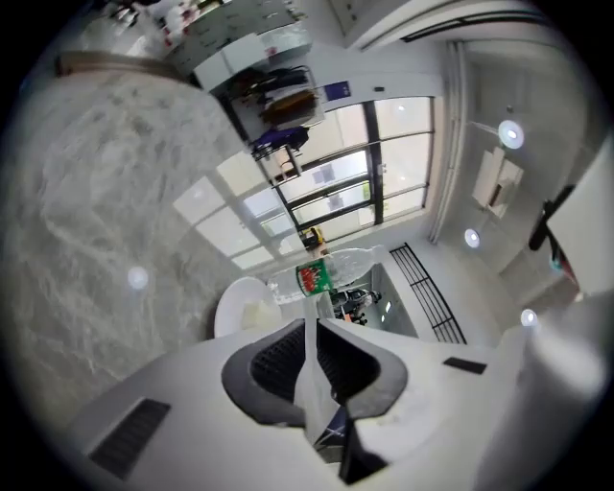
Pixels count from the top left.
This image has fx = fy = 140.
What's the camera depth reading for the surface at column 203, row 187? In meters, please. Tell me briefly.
It's roughly 0.18 m from the lens.
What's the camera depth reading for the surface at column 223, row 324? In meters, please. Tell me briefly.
It's roughly 0.14 m from the lens.
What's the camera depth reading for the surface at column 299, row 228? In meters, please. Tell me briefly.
It's roughly 4.04 m from the lens.
